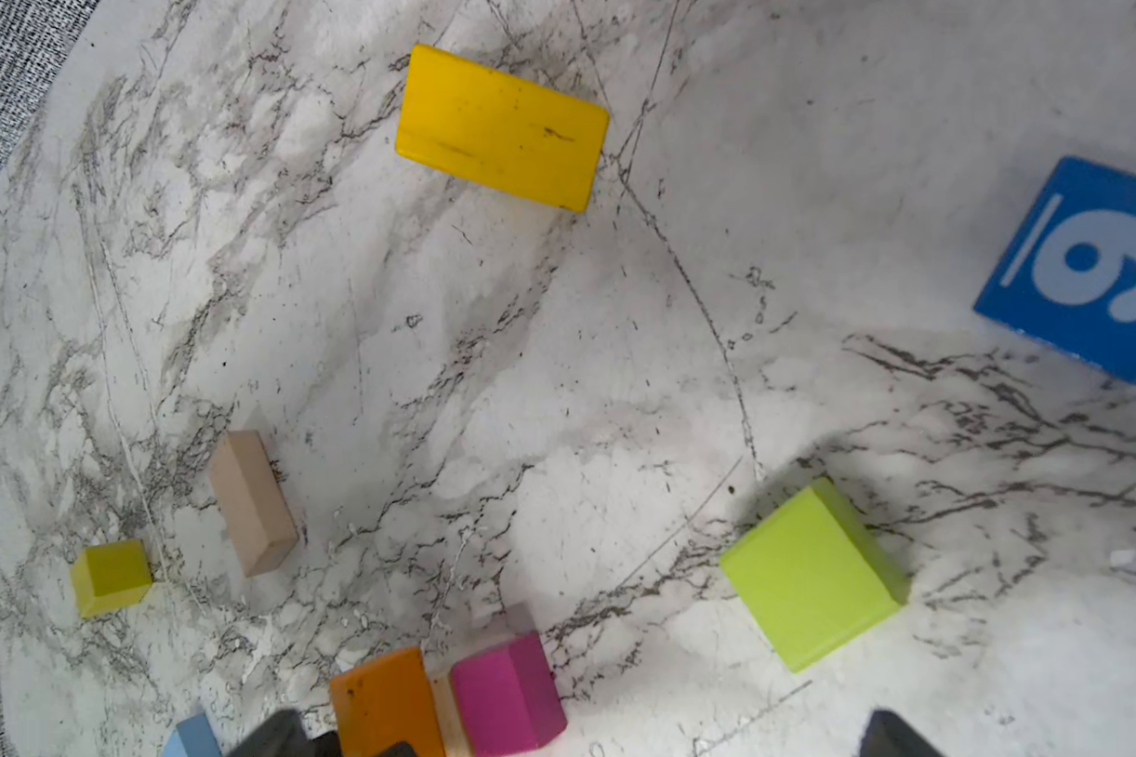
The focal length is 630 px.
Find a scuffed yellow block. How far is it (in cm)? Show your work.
Pixel: (502, 127)
Endpoints: (403, 97), (598, 165)
Span in pixels = sqrt((598 - 403)^2 + (165 - 97)^2) = 207 px
True span ≈ 5.8 cm
Distance = focal length * true span / span in pixels = 630 * 5.8 / 207 = 17.7 cm
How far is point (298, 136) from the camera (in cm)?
28.0
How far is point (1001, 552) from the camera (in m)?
0.133
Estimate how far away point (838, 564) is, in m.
0.137
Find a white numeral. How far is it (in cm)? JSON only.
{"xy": [1116, 267], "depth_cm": 11.0}
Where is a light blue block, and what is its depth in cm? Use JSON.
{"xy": [183, 755], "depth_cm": 33.0}
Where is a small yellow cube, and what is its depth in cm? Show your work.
Pixel: (109, 576)
Endpoints: (103, 545), (119, 610)
Span in pixels = sqrt((119 - 103)^2 + (610 - 545)^2) = 67 px
True span ≈ 3.9 cm
Distance = focal length * true span / span in pixels = 630 * 3.9 / 67 = 36.7 cm
